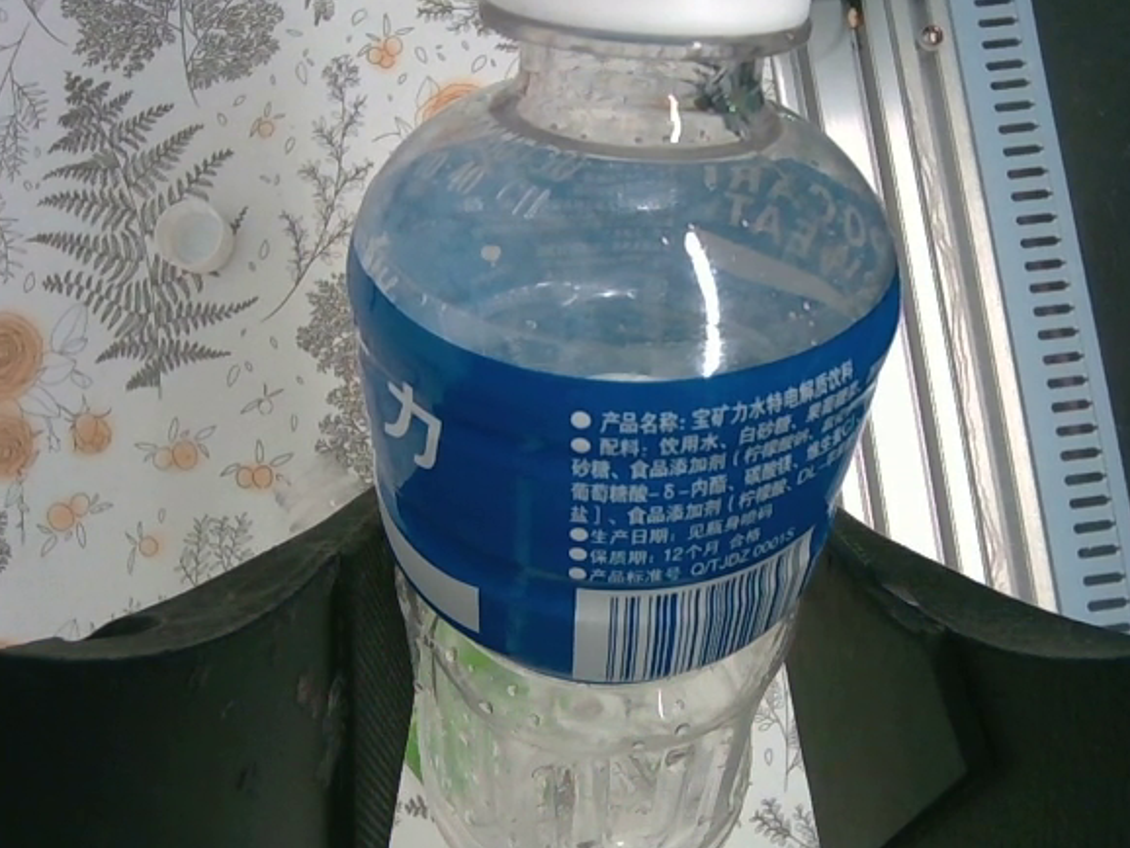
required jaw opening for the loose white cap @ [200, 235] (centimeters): 3.2
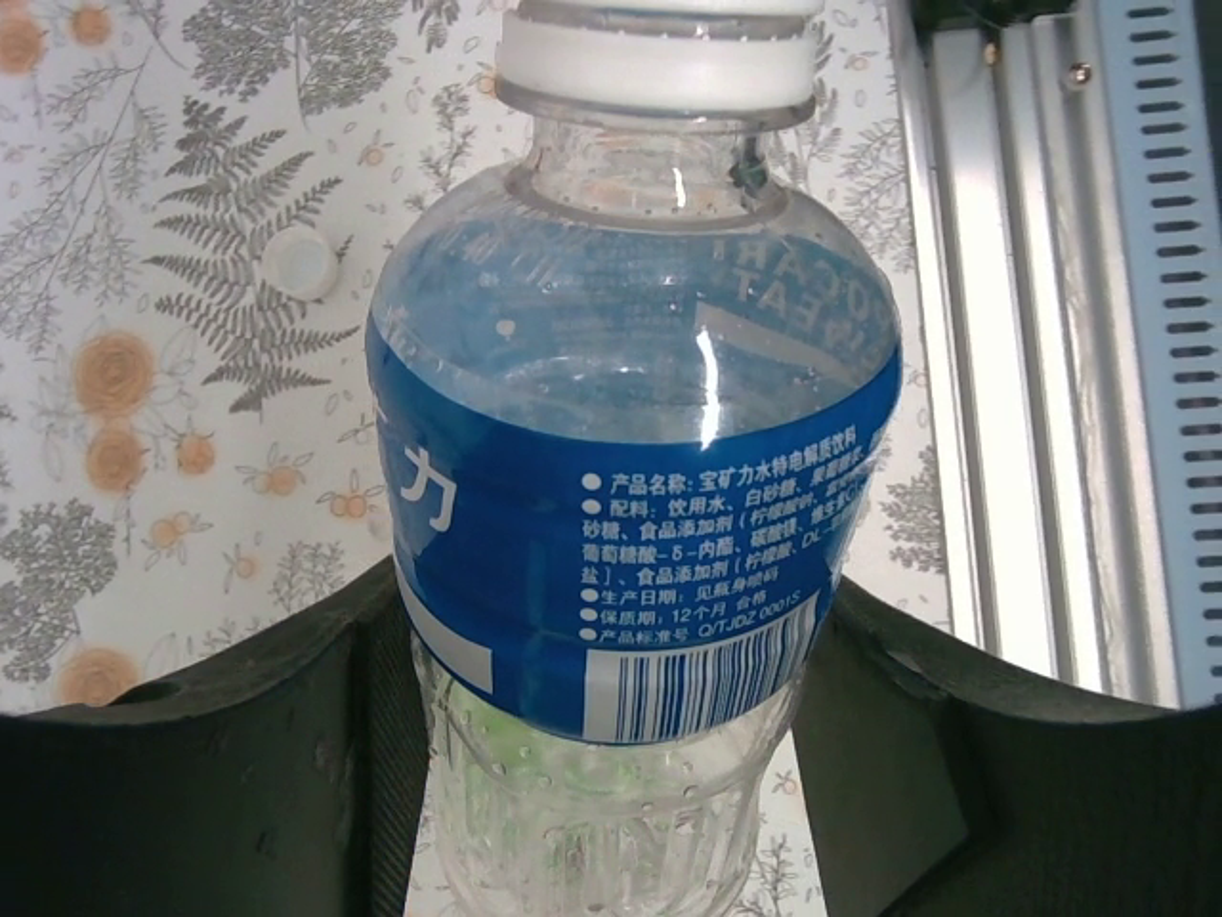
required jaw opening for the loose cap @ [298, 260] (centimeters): 3.6
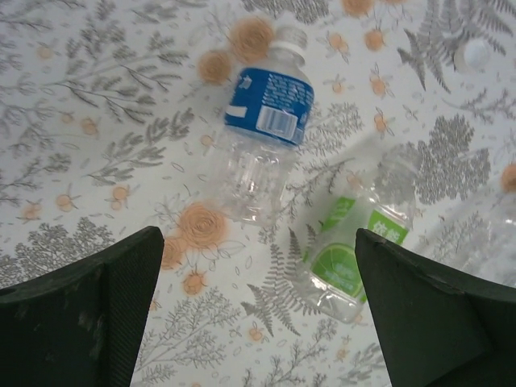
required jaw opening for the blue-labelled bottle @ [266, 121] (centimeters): 6.3
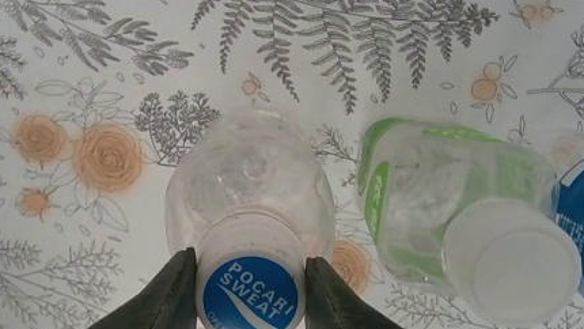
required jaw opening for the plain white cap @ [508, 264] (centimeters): 3.7
